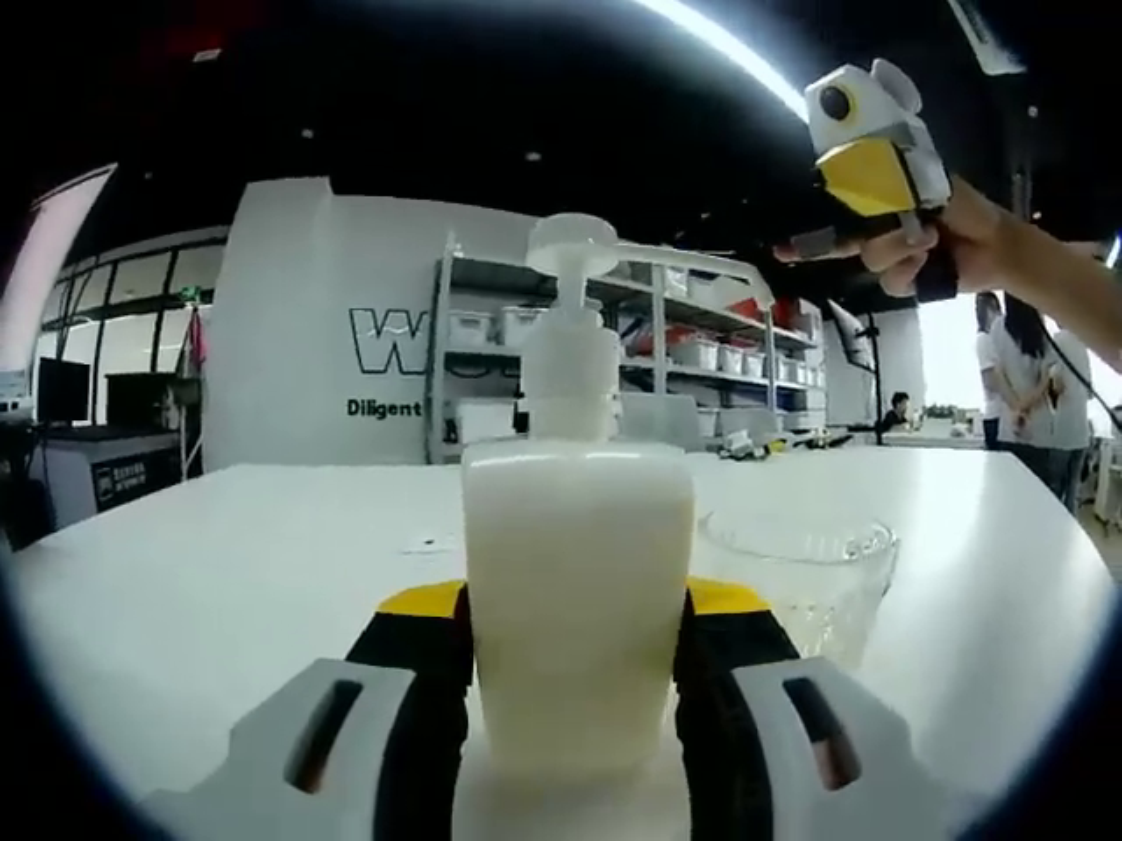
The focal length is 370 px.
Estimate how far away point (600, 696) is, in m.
0.08
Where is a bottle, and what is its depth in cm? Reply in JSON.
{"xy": [579, 517], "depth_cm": 8.5}
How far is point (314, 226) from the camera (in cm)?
190.2
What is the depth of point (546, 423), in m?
0.10
